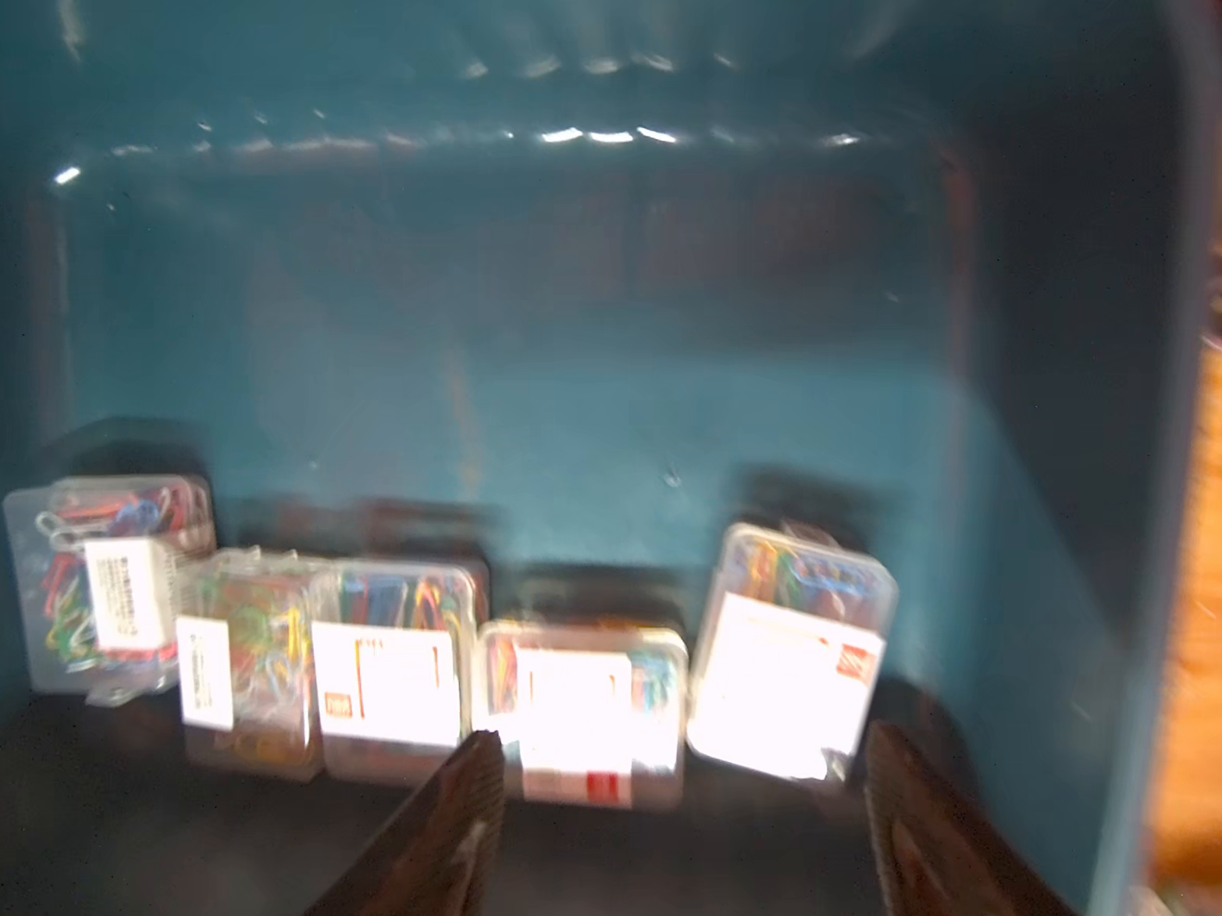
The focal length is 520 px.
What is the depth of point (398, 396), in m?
0.189
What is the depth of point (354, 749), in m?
0.182
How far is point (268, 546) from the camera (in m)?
0.200
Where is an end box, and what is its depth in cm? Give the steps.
Position in the image: (790, 650)
Opposite edges: (759, 772), (817, 541)
Apparent size = √((817 − 759)² + (772 − 541)²) = 238 px
Actual size ≈ 7.3 cm
Depth = focal length × actual size ÷ apparent size = 520 × 7.3 ÷ 238 = 15.9 cm
